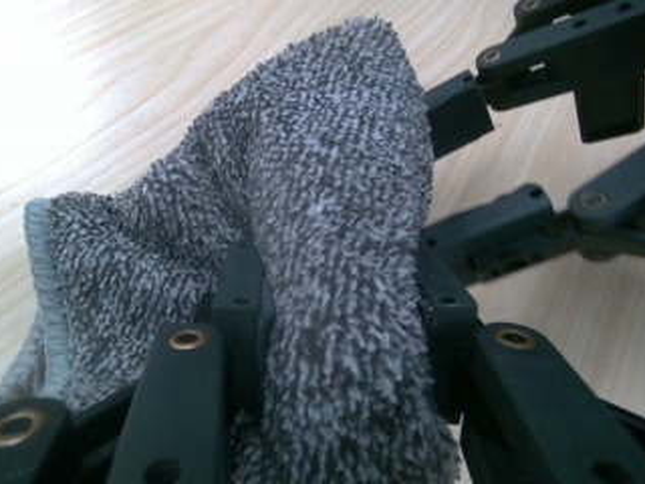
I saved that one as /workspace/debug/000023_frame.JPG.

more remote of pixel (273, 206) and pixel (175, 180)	pixel (175, 180)
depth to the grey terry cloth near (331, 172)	8 centimeters
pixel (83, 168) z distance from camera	17 centimeters
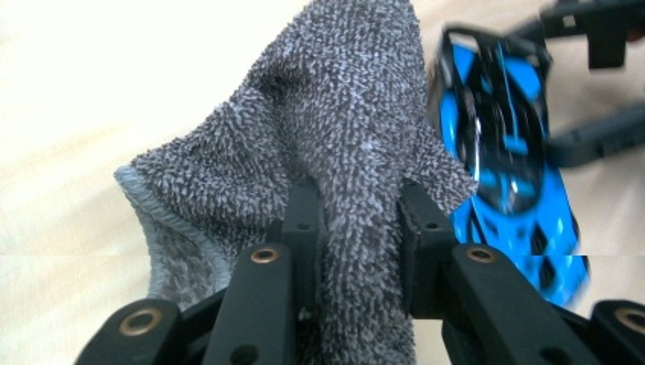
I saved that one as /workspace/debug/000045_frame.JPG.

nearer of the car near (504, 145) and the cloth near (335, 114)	the cloth
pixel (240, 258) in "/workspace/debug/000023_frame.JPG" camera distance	8 centimeters
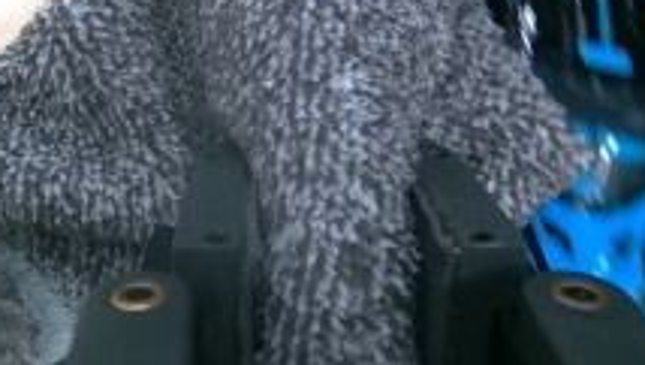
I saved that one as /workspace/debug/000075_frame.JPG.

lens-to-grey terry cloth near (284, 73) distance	9 centimeters
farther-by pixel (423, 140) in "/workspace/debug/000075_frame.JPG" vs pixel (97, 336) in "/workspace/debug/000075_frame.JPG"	4 centimeters
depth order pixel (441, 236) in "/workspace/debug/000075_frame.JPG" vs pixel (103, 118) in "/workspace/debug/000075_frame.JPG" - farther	pixel (103, 118) in "/workspace/debug/000075_frame.JPG"
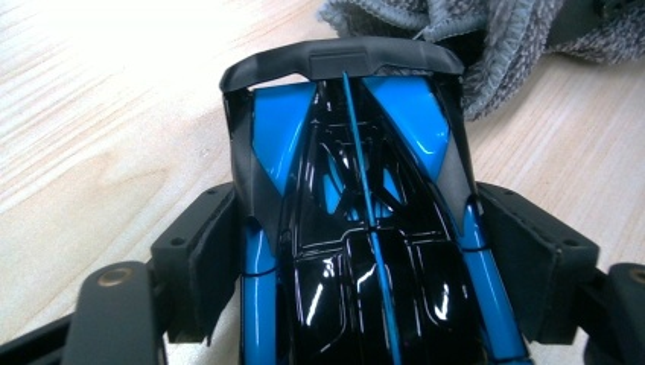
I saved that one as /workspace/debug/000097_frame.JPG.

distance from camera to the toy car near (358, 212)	8 centimeters
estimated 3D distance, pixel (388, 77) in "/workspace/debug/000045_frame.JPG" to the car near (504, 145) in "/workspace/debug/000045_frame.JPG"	10 centimeters
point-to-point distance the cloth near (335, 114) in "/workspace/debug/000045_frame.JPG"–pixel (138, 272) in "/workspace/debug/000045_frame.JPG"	10 centimeters
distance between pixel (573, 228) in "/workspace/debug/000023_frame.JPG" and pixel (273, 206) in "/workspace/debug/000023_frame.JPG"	7 centimeters
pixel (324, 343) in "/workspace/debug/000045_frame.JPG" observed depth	8 centimeters
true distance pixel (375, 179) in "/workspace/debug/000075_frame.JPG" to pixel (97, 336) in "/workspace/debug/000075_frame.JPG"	4 centimeters
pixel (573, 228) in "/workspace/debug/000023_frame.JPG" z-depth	11 centimeters
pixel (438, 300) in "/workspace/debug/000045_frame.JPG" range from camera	8 centimeters
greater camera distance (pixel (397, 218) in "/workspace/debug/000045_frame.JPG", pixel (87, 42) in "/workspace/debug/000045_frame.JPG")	pixel (87, 42) in "/workspace/debug/000045_frame.JPG"
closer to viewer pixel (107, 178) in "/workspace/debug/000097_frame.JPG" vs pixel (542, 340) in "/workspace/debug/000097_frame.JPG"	pixel (542, 340) in "/workspace/debug/000097_frame.JPG"
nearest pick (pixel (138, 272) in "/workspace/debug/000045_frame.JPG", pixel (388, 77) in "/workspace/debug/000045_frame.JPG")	pixel (388, 77) in "/workspace/debug/000045_frame.JPG"
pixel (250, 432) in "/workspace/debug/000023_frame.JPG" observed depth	7 centimeters
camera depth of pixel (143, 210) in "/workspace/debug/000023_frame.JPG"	11 centimeters
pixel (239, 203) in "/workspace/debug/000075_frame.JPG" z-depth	8 centimeters
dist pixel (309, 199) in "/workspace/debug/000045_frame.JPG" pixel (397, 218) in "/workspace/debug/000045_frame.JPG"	2 centimeters
